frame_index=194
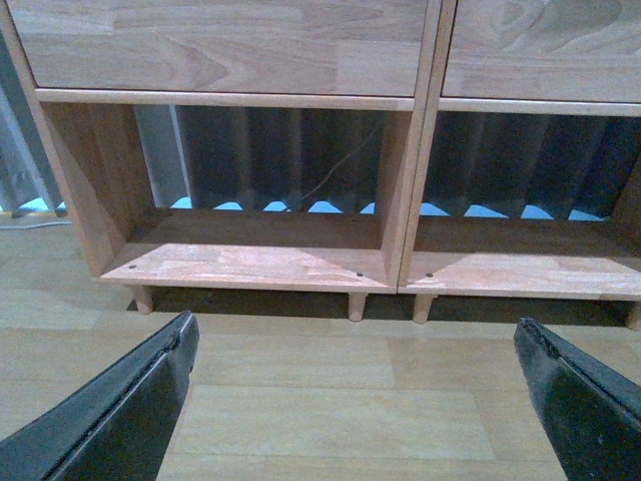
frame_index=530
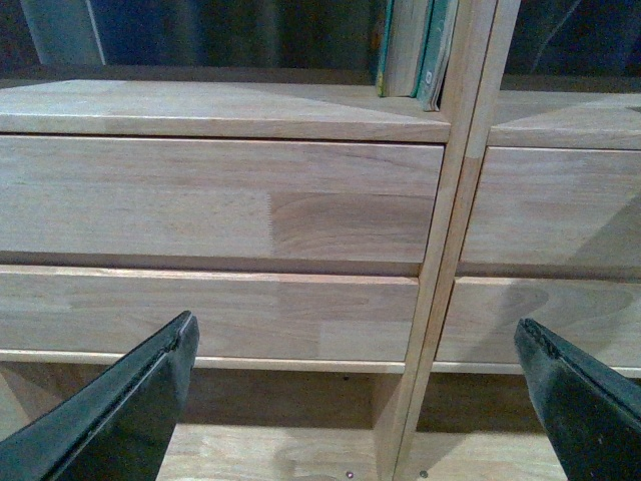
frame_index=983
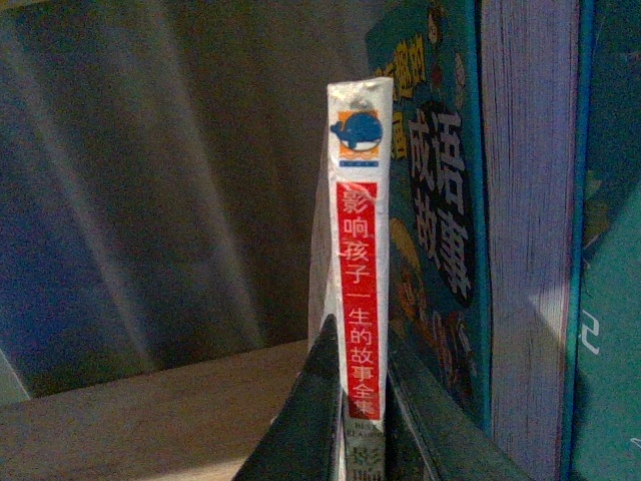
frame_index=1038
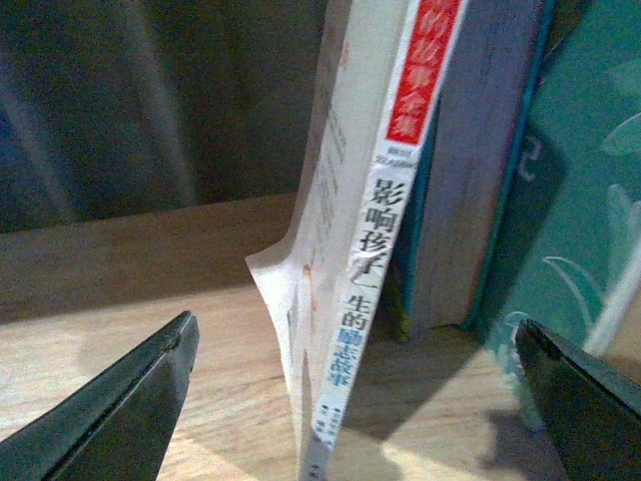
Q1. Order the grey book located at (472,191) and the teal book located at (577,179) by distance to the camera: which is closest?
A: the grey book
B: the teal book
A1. B

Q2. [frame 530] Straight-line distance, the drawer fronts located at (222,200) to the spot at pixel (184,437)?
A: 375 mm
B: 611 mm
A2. B

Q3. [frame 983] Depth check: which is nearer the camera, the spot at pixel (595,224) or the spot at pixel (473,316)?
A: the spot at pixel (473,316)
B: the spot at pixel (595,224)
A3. B

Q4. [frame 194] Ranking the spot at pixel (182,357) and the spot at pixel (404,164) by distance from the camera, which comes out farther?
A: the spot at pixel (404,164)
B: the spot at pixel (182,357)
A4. A

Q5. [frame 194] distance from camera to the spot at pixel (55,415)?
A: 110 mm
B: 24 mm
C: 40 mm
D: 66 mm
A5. D

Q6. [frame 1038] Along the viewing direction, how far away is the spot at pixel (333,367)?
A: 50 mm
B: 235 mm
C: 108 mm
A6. C

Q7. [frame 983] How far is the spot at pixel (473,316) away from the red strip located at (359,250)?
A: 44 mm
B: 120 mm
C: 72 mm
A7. B

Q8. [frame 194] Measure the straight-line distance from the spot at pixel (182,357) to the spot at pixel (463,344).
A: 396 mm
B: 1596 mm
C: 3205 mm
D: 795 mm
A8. D

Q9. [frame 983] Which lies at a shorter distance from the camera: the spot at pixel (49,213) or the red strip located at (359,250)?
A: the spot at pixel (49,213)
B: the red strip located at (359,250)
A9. B

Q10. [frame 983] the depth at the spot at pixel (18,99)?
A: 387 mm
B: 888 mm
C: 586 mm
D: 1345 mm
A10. A

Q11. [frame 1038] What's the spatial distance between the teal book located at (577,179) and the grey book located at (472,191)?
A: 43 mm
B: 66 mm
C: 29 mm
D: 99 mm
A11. A

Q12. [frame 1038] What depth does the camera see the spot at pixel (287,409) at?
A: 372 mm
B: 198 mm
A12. B

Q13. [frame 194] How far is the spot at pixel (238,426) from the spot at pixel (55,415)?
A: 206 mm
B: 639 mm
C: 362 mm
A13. B

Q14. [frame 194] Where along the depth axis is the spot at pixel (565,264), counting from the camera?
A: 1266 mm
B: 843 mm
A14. B

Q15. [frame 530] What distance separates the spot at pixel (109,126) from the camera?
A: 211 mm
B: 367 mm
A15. B

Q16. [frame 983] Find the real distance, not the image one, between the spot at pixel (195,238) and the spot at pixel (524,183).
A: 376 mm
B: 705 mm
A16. A

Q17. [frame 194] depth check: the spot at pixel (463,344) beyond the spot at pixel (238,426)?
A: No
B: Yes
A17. B

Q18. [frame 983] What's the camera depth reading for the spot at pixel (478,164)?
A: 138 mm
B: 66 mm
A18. A

